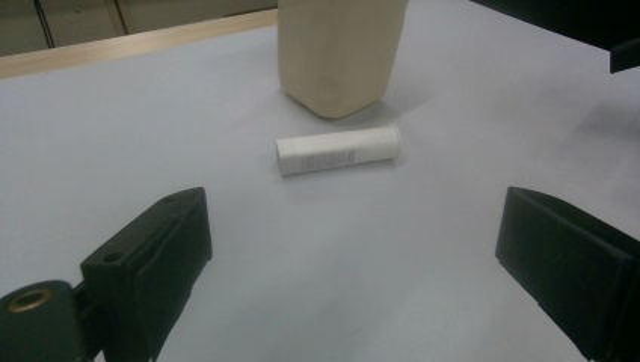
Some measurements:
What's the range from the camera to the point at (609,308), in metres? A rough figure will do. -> 0.06 metres
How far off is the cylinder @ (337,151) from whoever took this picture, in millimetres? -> 225 millimetres
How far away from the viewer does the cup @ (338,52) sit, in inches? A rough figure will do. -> 9 inches
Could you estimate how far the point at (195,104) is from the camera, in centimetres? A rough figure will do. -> 28 centimetres
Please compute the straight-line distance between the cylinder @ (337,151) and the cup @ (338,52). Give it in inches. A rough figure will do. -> 3 inches
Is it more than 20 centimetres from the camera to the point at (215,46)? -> yes
